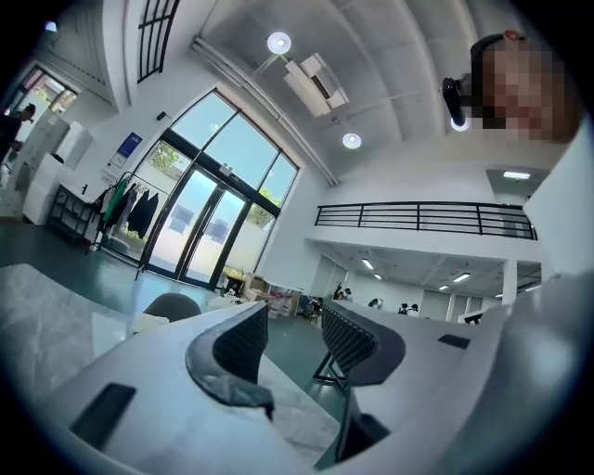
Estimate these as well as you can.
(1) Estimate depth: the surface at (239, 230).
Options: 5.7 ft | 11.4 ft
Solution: 11.4 ft
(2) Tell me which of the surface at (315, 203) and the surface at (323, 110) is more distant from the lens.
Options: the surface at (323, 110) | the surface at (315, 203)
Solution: the surface at (315, 203)
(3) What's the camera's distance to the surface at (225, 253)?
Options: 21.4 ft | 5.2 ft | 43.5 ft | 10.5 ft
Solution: 10.5 ft
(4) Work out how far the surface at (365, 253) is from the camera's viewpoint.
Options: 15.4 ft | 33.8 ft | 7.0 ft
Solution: 15.4 ft
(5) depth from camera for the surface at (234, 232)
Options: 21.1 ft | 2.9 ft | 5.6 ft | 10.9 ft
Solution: 10.9 ft
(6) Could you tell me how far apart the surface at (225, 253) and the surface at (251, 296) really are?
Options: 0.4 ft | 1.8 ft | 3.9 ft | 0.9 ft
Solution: 3.9 ft
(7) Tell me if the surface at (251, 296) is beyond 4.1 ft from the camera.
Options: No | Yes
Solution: Yes
